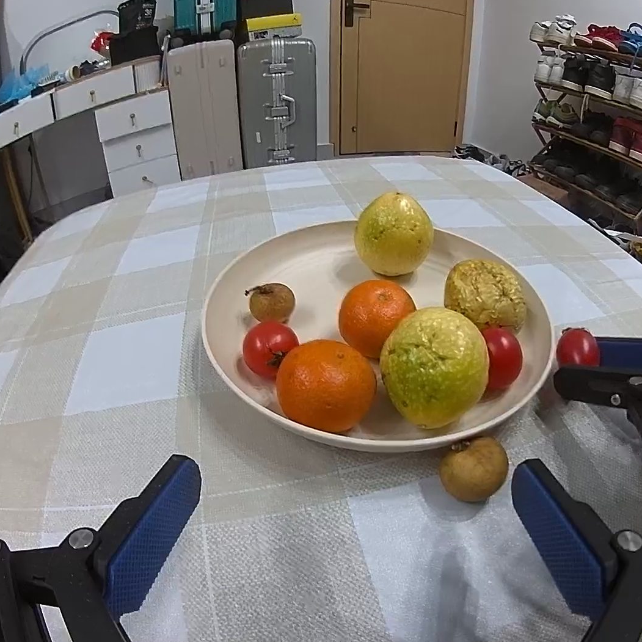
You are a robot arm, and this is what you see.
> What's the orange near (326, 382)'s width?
0.051 m.
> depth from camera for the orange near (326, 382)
0.184 m.
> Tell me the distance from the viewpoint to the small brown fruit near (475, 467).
0.165 m.
